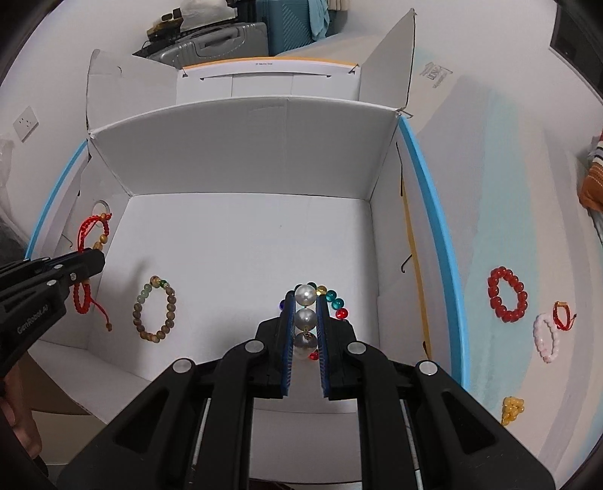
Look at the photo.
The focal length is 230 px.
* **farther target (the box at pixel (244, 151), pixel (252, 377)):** The box at pixel (244, 151).
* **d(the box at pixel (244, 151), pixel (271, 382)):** 20.1cm.
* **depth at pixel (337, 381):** 6.3cm.
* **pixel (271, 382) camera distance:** 6.2cm.
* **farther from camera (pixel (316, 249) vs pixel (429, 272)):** Pixel (316, 249).
